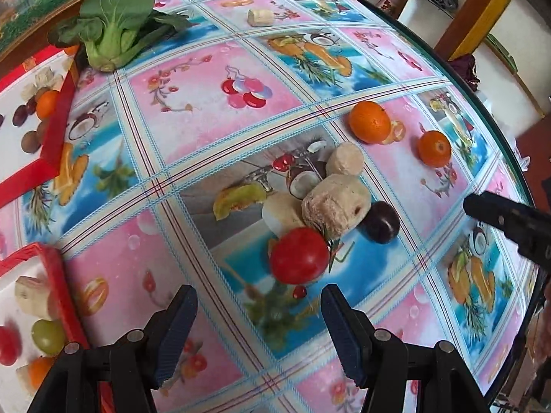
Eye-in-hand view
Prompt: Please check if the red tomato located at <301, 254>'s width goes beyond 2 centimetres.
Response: yes

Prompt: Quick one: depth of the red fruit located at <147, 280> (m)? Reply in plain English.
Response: The red fruit located at <147, 280> appears at a camera distance of 0.14 metres.

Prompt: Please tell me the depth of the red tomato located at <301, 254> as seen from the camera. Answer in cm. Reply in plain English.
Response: The depth of the red tomato located at <301, 254> is 12 centimetres.

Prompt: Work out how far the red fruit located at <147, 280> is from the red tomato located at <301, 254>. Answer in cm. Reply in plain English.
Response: The distance of the red fruit located at <147, 280> from the red tomato located at <301, 254> is about 10 centimetres.

